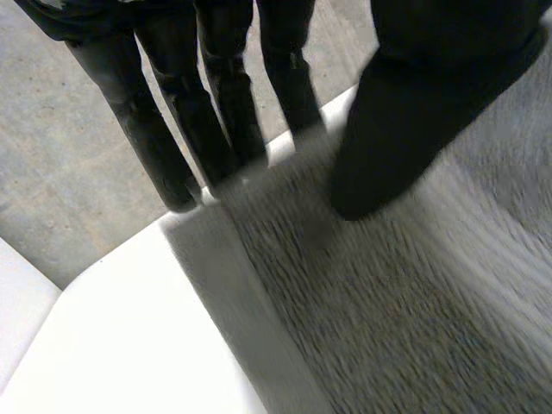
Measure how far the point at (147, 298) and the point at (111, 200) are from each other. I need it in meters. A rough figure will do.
around 0.24 m
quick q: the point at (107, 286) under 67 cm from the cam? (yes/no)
yes
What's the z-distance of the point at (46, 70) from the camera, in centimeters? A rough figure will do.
around 43 cm
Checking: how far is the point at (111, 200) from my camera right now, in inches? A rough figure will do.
around 20 in
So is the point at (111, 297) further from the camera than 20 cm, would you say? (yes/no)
yes
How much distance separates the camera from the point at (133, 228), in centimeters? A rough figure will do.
around 52 cm
